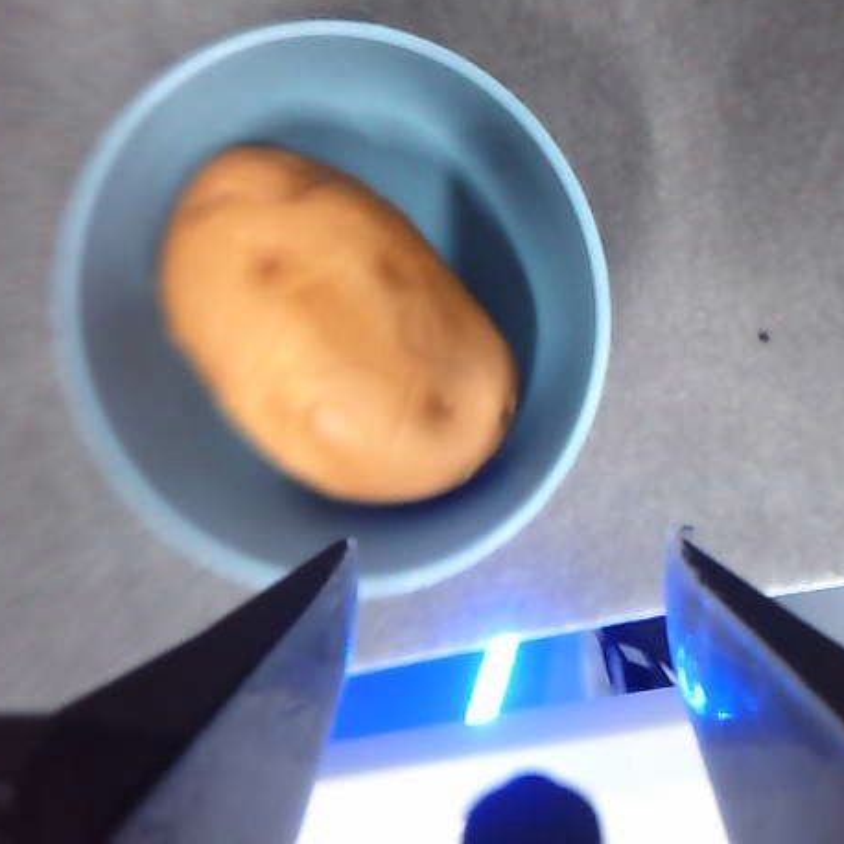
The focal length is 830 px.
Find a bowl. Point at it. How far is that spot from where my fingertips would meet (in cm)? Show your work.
Where the fingertips would meet: at (520, 559), depth ≈ 13.4 cm
Bowl: at (483, 209), depth ≈ 21.9 cm
Forward = object depth − fingertip depth = 21.9 − 13.4 = 8.5 cm
Right of the fingertips ≈ -1.0 cm
Down from the fingertips ≈ -7.6 cm
Total distance = √(forward² + right² + down²) = √(8.5² + (-1.0)² + (-7.6)²) = 11.4 cm
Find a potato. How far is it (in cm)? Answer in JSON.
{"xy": [338, 351], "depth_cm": 17.6}
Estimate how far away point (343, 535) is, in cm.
20.1
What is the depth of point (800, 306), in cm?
22.5
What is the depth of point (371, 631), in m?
0.244
